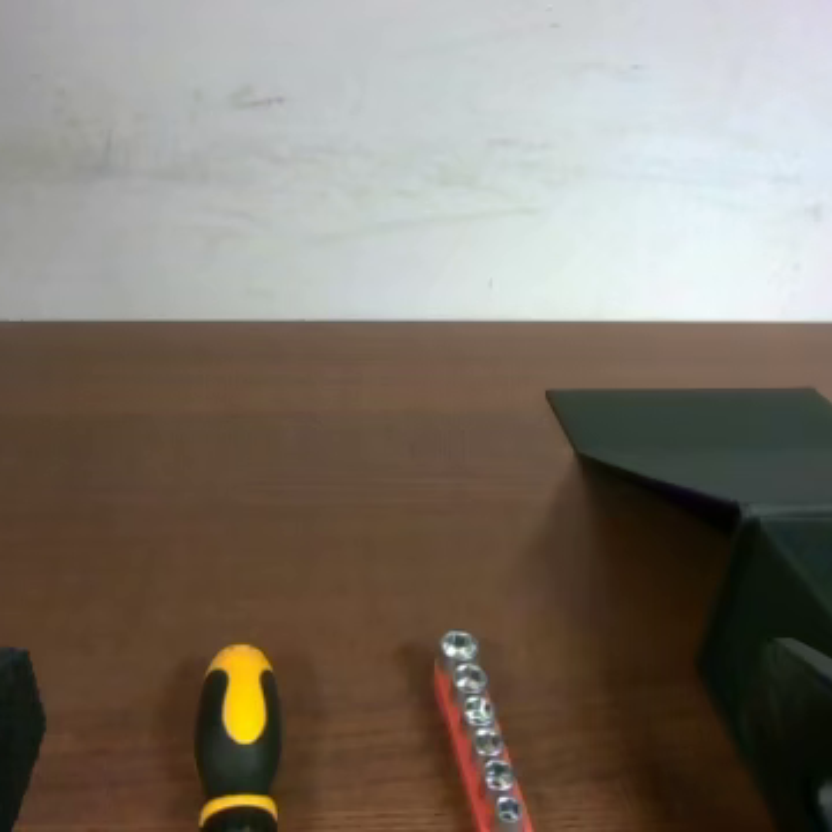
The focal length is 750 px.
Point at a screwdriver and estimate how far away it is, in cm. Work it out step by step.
Pixel: (236, 747)
Edge pixels: (195, 738), (280, 738)
Apparent span = 280 − 195 = 85 px
Actual span ≈ 2.9 cm
Distance from the camera = focal length × actual span ÷ apparent span = 750 × 2.9 ÷ 85 = 25.6 cm
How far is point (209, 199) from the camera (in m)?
0.560
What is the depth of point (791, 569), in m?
0.266
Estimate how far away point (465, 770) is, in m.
0.261
